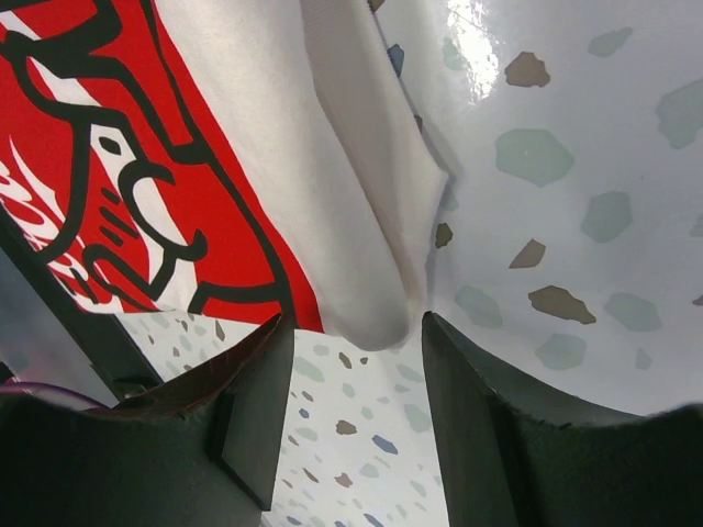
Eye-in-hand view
Q1. What's the distance to pixel (361, 147) from the camera position in centimetres?
A1. 13.0 centimeters

Q2. Depth estimate for pixel (149, 233), please. Measure in centimetres.
A2. 17.7 centimeters

Q3. Which one is farther, camera-wise: pixel (207, 164) or pixel (643, 80)?
A3. Pixel (207, 164)

Q4. Please give distance of pixel (643, 80) from pixel (490, 122). Measure in centimetres.
A4. 3.6 centimeters

